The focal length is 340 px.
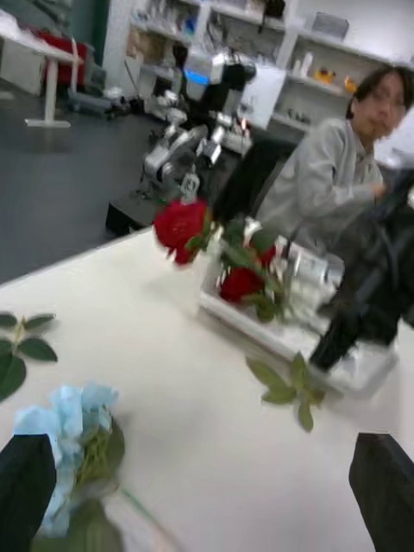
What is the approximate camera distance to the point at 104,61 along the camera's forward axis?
5934 mm

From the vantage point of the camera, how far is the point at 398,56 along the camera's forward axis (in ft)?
14.865

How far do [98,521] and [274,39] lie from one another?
614.0 centimetres

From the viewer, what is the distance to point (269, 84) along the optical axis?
8.572 feet

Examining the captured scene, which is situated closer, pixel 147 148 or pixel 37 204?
pixel 37 204

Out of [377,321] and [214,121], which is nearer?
[377,321]

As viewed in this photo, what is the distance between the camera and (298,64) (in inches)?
198.91

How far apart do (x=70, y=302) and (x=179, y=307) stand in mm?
197

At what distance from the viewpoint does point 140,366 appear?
1.647 feet

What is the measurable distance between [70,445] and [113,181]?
3246 mm

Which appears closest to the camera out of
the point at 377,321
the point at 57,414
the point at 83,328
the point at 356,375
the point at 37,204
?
the point at 57,414

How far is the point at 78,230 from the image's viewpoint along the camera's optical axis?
2353mm

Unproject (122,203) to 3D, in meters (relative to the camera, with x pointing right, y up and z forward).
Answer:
(-0.592, 0.528, 2.439)

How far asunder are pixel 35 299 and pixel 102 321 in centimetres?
11.4

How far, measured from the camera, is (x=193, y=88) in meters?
1.944

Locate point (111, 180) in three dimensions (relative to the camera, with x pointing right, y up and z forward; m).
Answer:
(-0.906, 0.928, 3.278)

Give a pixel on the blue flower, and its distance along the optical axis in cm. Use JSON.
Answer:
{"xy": [72, 427], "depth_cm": 31.7}

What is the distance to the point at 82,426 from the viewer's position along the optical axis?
33.1 centimetres
